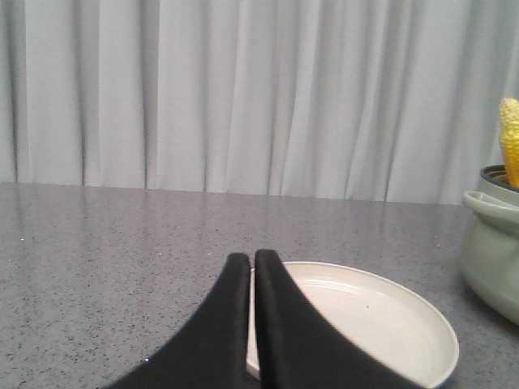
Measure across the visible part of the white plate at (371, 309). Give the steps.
Physical span ≈ 17.8 cm
Edges: (299, 261), (455, 365)
Span in pixels = √((455 − 299)² + (365 − 261)²) = 187 px
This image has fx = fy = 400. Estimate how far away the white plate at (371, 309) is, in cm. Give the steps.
Depth = focal length × physical span ÷ span in pixels = 400 × 17.8 ÷ 187 = 38.1 cm
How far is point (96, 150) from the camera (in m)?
0.799
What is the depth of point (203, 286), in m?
0.430
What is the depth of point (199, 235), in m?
0.574
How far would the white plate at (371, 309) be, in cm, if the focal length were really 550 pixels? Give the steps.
Depth = focal length × physical span ÷ span in pixels = 550 × 17.8 ÷ 187 = 52.4 cm
